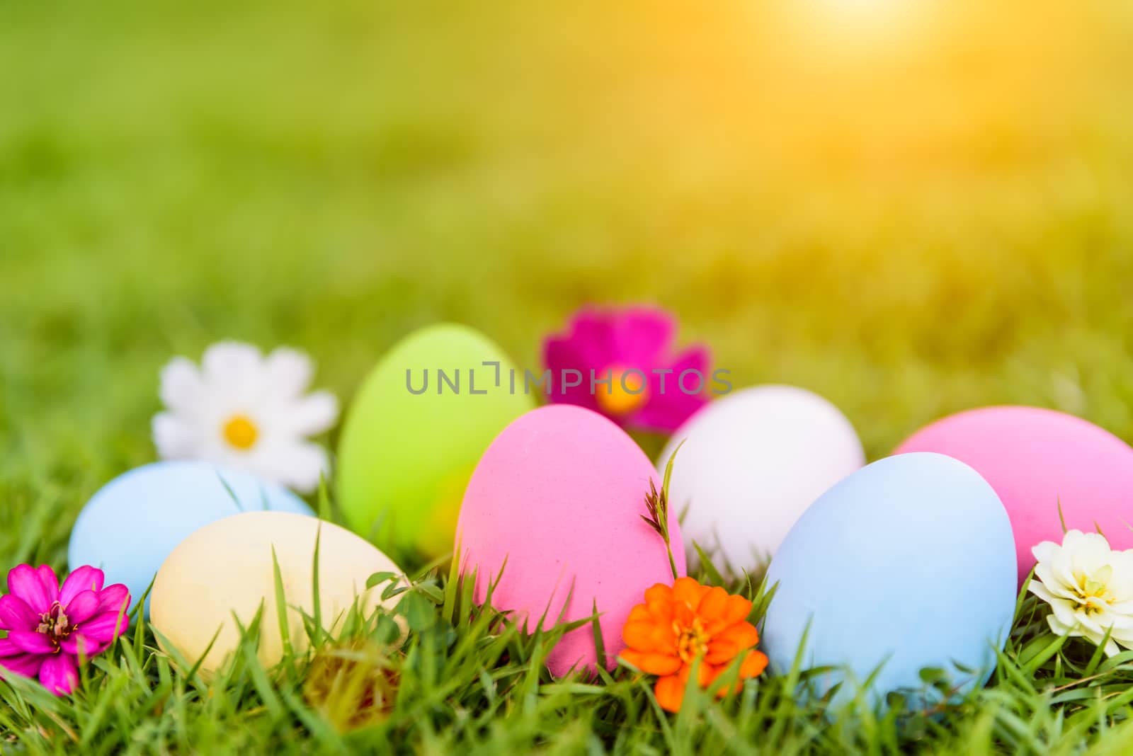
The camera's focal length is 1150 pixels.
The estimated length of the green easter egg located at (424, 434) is 0.057 metres.
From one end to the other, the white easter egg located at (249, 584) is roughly 0.049 metres.
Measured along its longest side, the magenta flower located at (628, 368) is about 0.050 metres.
